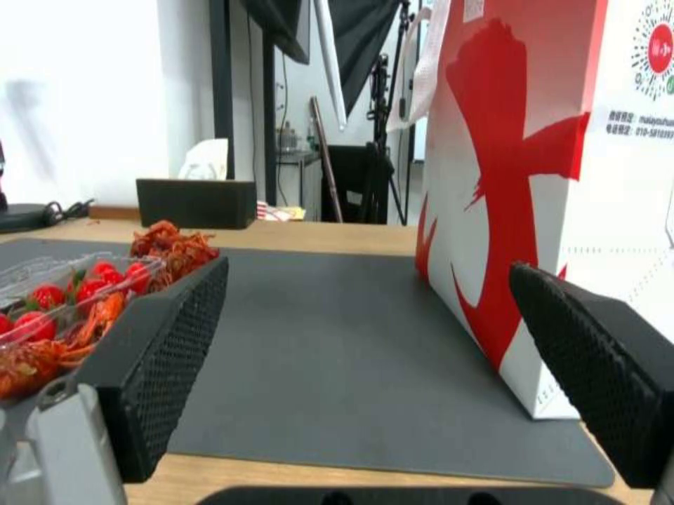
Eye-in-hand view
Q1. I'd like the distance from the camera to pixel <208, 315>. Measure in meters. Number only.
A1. 0.11

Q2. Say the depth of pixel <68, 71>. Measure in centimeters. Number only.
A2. 79

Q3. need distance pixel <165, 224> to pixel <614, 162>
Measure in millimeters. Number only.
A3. 563

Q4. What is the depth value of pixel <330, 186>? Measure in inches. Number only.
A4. 107

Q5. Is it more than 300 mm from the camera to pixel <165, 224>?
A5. yes

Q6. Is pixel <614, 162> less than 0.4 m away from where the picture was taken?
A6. yes

